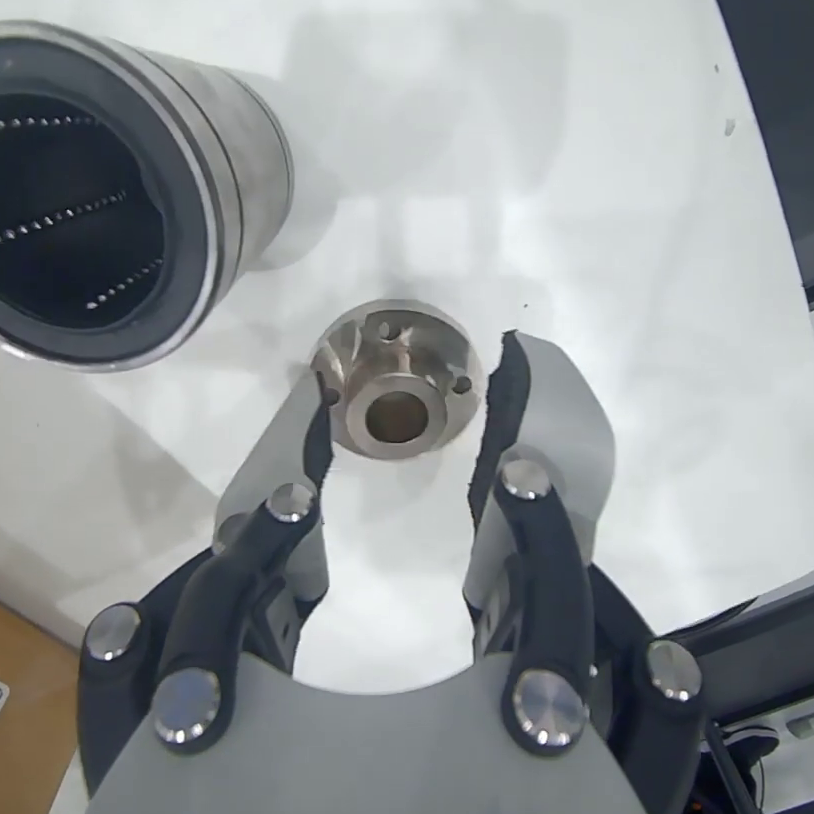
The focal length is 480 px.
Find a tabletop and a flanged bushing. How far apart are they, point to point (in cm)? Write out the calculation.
Tabletop: pixel (514, 65), depth: about 11.5 cm
Flanged bushing: pixel (396, 367), depth: about 12.4 cm
Gap in the image plane: about 8.1 cm
Depth gap = 12.4 - 11.5 = 0.9 cm
Straight-line distance = sqrt(gap in the image plane^2 + depth gap^2) = sqrt(8.1^2 + 0.9^2) = 8.1 cm
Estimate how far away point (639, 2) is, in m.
0.11
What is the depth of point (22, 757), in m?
0.19
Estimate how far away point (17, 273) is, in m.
0.08
